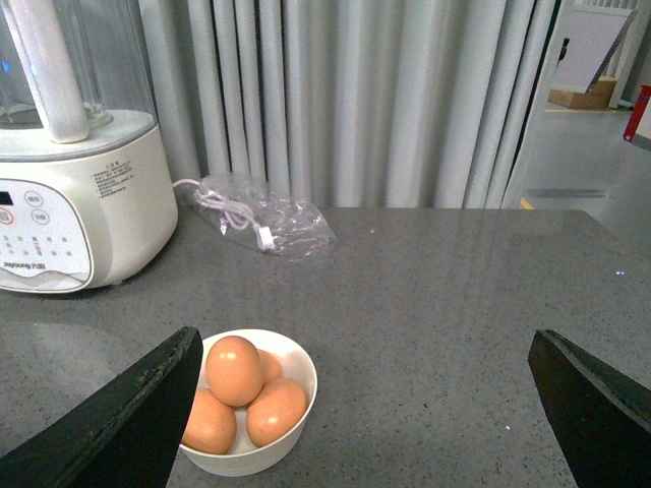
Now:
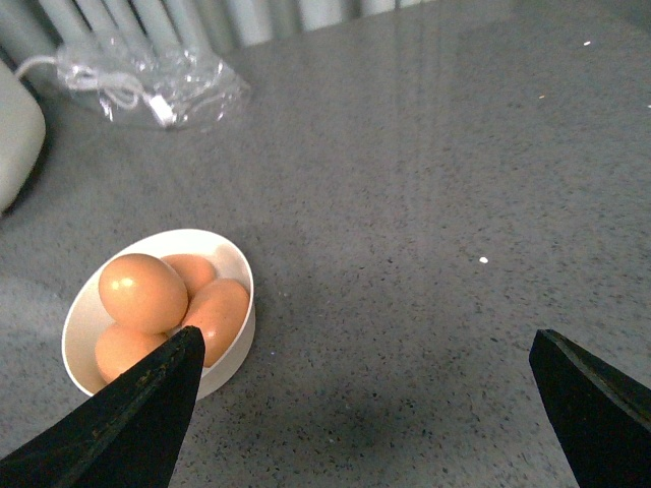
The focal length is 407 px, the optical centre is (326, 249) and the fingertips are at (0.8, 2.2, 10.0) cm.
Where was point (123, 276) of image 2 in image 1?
[229, 350]
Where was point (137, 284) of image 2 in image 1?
[236, 360]
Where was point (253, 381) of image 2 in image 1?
[290, 475]
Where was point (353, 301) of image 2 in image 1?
[388, 431]
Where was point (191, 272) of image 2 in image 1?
[268, 366]
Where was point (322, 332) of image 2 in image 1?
[357, 450]
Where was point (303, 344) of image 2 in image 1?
[339, 455]
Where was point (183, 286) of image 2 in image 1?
[262, 374]
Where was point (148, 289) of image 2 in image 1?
[241, 367]
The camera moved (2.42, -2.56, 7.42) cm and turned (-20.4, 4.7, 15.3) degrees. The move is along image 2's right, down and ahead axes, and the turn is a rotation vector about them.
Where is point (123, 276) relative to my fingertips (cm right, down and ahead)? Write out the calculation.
Same point in image 1: (229, 350)
Lens distortion: small
Corrected for the turn = (229, 350) rotated by (20.4, -4.7, -15.3) degrees = (208, 231)
Parallax in x = 208 − 123 = 85 px
Pixels from centre = 208 − 326 = -118 px
Depth = (focal length × move right − pixels from centre × move ahead) ÷ parallax = (407 × 2.42 − (-118) × 7.42) ÷ 85 = (984.94 − (-875.56)) ÷ 85 = 1860.5 ÷ 85 = 21.9 cm
Right of the camera = (x − centre x) × depth ÷ focal length = (123 − 326) × 21.9 ÷ 407 = -10.9 cm
Down from the camera = (y − centre y) × depth ÷ focal length = (276 − 249) × 21.9 ÷ 407 = 1.5 cm
From the fingertips = (right, down, depth) − fingertips = (-10.9, 1.5, 21.9) − (0.8, 2.2, 10.0) = (-11.7, -0.7, 11.9) cm
Would closing now pinch that exact spot? no
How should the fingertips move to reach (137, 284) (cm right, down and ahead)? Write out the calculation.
Same point in image 1: (236, 360)
Lens distortion: small
Corrected for the turn = (236, 360) rotated by (20.4, -4.7, -15.3) degrees = (218, 238)
Parallax in x = 218 − 137 = 81 px
Pixels from centre = 218 − 326 = -108 px
Depth = (focal length × move right − pixels from centre × move ahead) ÷ parallax = (407 × 2.42 − (-108) × 7.42) ÷ 81 = (984.94 − (-801.36)) ÷ 81 = 1786.3 ÷ 81 = 22.1 cm
Right of the camera = (x − centre x) × depth ÷ focal length = (137 − 326) × 22.1 ÷ 407 = -10.3 cm
Down from the camera = (y − centre y) × depth ÷ focal length = (284 − 249) × 22.1 ÷ 407 = 1.9 cm
From the fingertips = (right, down, depth) − fingertips = (-10.3, 1.9, 22.1) − (0.8, 2.2, 10.0) = (-11.1, -0.3, 12.1) cm
Would closing now pinch that exact spot? no
